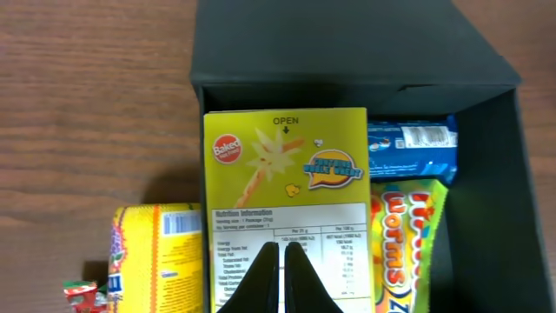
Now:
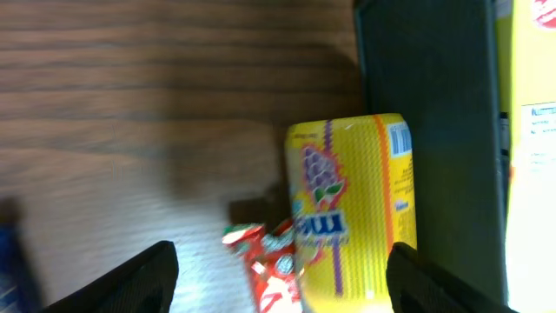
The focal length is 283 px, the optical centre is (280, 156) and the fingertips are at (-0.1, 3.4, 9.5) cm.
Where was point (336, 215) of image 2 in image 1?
[118, 277]
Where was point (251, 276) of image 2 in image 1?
out of view
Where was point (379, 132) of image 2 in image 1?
[153, 217]
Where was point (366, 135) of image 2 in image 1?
[143, 218]
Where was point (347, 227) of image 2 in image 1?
[123, 287]
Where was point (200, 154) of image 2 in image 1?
[69, 221]
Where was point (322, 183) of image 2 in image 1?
[114, 251]
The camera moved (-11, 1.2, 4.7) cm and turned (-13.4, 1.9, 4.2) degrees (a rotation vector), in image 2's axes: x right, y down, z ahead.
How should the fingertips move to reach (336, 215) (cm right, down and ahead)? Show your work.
Same point in image 1: (118, 277)
Lens distortion: small
Corrected for the turn = (118, 277) rotated by (13.4, -1.9, -4.2) degrees = (124, 217)
Disparity in x = 124 - 336 = -212 px
Pixels from centre = 124 - 280 = -156 px
Depth = (focal length * move right - pixels from centre * move ahead) / disparity = (283 * (-11) - (-156) * 4.7) / (-212) = (-3113 - (-733.2)) / (-212) = -2379.8 / (-212) = 11.2 cm
Right of the camera = (x - centre x) * depth / focal length = (336 - 280) * 11.2 / 283 = 2.2 cm
Down from the camera = (y - centre y) * depth / focal length = (215 - 156) * 11.2 / 283 = 2.3 cm
From the fingertips = (right, down, depth) - fingertips = (2.2, 2.3, 11.2) - (-0.1, 3.4, 9.5) = (2.3, -1.1, 1.7) cm
Between the fingers? no
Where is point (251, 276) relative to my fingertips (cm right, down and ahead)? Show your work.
Same point in image 1: out of view, so can't triangulate
Depth ≈ 14.1 cm
Right of the camera = (x - centre x) * depth / focal length = (251 - 280) * 14.1 / 283 = -1.4 cm
Down from the camera = (y - centre y) * depth / focal length = (276 - 156) * 14.1 / 283 = 6.0 cm
From the fingertips = (right, down, depth) - fingertips = (-1.4, 6.0, 14.1) - (-0.1, 3.4, 9.5) = (-1.3, 2.6, 4.6) cm
Between the fingers? no
